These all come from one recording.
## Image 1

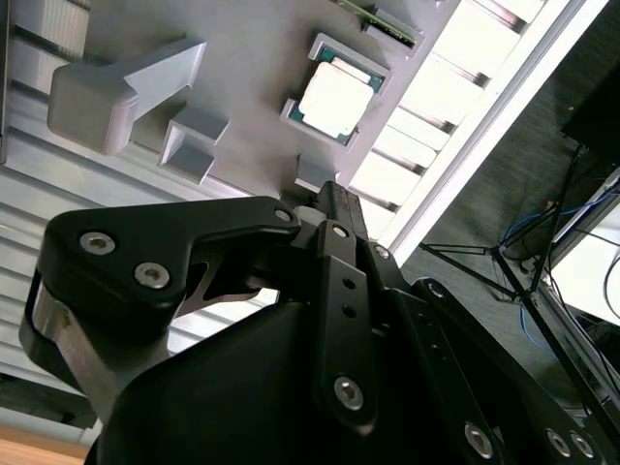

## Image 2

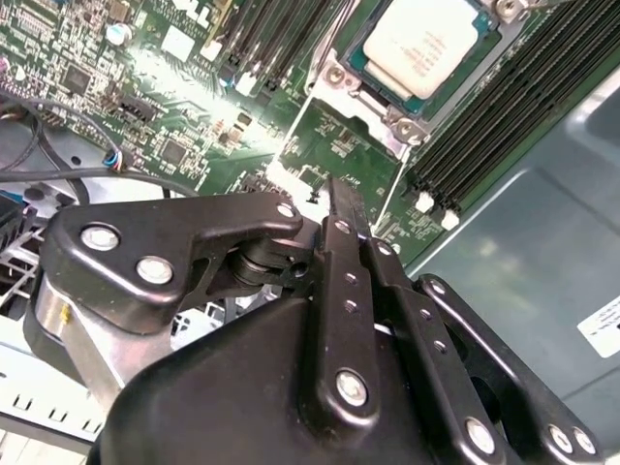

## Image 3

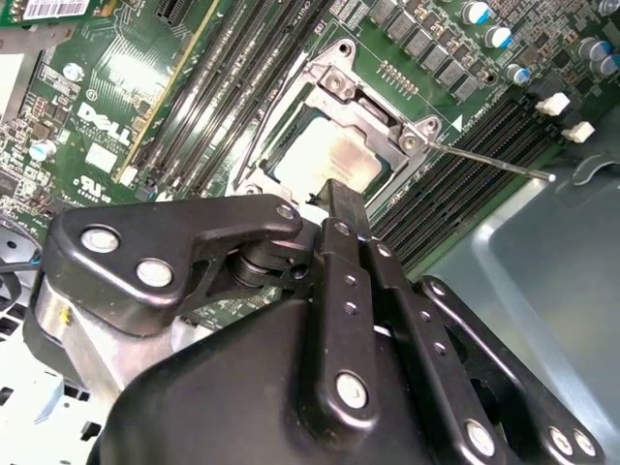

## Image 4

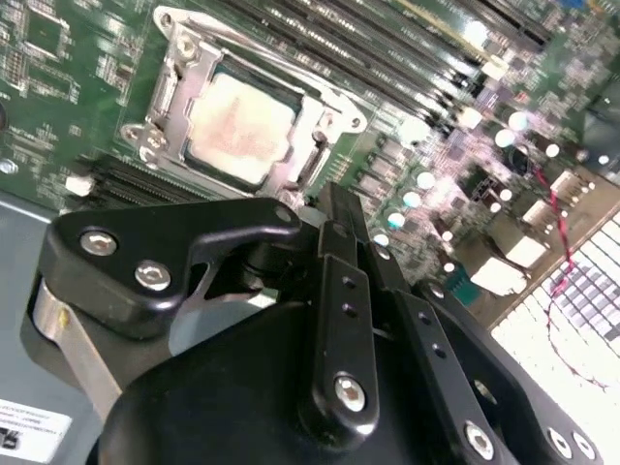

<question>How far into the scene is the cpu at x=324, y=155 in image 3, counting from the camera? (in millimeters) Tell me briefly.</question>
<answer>That's 188 mm.</answer>
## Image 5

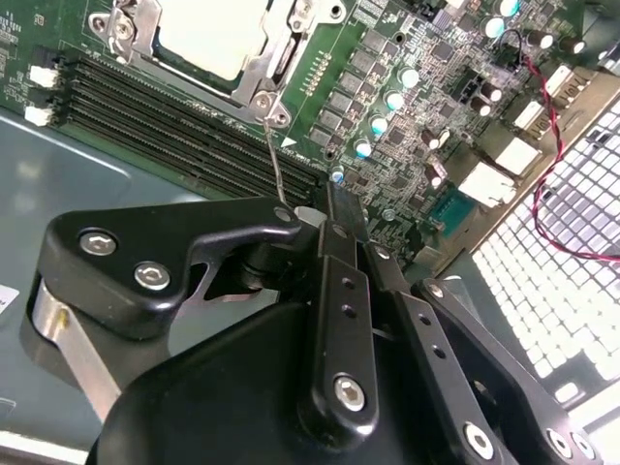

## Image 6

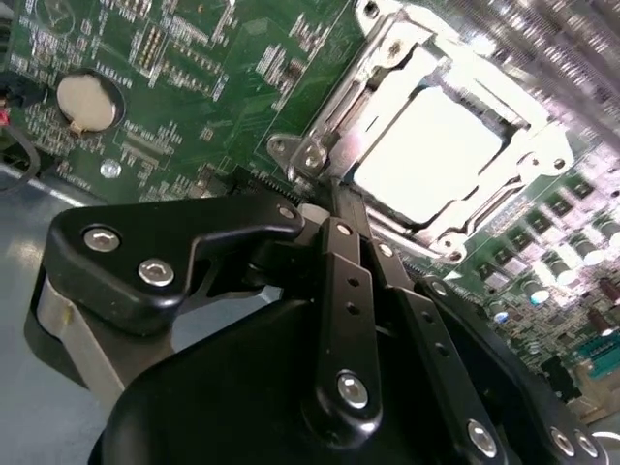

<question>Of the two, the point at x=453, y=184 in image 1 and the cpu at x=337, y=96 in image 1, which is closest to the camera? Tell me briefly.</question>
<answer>It's the cpu at x=337, y=96 in image 1.</answer>
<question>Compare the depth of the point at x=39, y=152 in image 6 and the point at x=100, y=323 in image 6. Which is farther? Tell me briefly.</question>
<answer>My answer is the point at x=39, y=152 in image 6.</answer>
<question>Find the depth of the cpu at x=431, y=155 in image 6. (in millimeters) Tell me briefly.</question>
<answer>Depth: 140 mm.</answer>
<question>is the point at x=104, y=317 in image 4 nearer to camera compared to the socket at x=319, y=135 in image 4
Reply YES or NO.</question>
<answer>YES</answer>
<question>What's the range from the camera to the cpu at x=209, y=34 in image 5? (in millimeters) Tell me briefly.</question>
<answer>Roughly 171 mm from the viewpoint.</answer>
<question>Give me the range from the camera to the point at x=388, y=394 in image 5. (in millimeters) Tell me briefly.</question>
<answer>74 mm, roughly.</answer>
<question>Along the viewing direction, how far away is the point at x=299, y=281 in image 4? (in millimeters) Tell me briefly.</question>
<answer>About 107 mm from the camera.</answer>
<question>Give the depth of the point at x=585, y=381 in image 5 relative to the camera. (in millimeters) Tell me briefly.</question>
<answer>Depth: 125 mm.</answer>
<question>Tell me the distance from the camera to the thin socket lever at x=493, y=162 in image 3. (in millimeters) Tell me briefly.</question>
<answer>About 191 mm.</answer>
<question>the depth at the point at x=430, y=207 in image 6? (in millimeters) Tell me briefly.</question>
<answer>Estimated at 153 mm.</answer>
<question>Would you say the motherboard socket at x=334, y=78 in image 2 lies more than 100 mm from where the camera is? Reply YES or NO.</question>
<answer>YES</answer>
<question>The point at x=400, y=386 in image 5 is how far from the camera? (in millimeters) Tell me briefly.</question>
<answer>Somewhere near 78 mm.</answer>
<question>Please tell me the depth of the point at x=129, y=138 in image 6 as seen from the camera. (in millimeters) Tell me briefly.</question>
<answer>The depth is 148 mm.</answer>
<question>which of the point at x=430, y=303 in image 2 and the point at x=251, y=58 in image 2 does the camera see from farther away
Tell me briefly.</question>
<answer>The point at x=251, y=58 in image 2 is further away.</answer>
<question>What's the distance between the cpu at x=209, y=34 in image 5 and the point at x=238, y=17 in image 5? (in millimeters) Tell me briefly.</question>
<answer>approx 15 mm</answer>
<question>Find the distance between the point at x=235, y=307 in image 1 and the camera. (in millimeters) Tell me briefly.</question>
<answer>About 406 mm.</answer>
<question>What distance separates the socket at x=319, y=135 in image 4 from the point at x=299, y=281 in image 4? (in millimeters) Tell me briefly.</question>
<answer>Looks like 99 mm.</answer>
